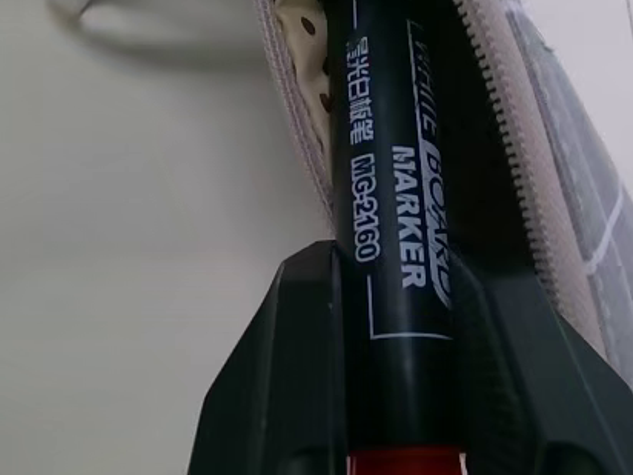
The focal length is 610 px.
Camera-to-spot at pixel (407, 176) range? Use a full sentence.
From the viewpoint of this photo, the spot at pixel (407, 176) is 93 mm away.

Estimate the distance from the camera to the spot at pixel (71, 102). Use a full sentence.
The camera sees the spot at pixel (71, 102) at a depth of 139 mm.

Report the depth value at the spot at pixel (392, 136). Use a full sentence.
The spot at pixel (392, 136) is at a depth of 95 mm.

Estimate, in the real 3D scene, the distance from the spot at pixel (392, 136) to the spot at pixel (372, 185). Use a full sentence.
The direct distance between the spot at pixel (392, 136) and the spot at pixel (372, 185) works out to 9 mm.

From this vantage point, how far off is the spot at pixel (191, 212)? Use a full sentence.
The spot at pixel (191, 212) appears at a camera distance of 149 mm.

